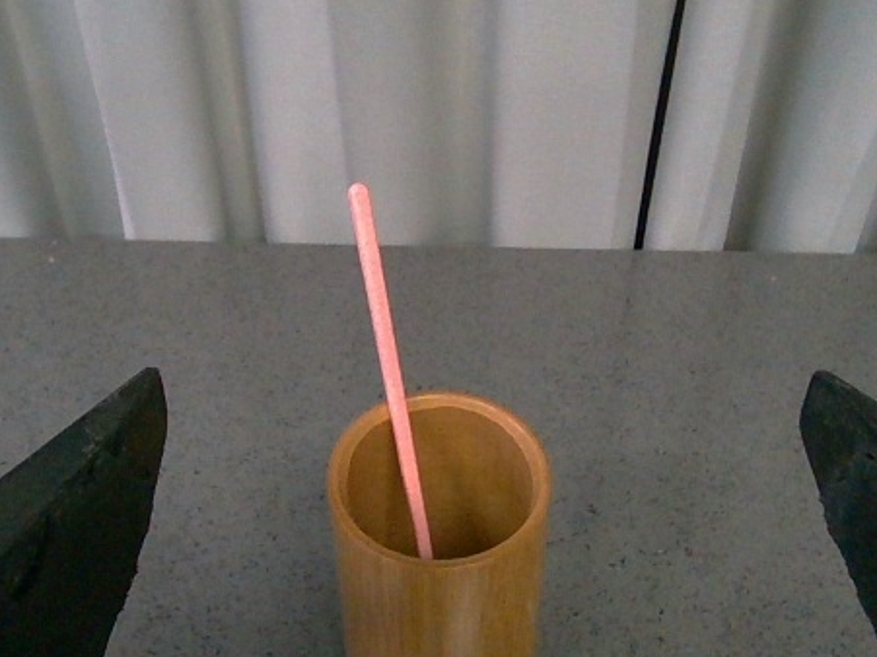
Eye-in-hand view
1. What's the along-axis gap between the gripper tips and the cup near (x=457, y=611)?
83 millimeters.
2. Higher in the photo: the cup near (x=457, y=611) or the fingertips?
The fingertips.
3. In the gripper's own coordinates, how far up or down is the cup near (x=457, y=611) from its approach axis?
176 millimeters down.
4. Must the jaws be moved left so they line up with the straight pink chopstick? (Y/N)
Y.
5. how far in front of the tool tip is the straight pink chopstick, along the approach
189 millimeters.
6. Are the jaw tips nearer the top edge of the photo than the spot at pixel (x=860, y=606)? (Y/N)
Y.
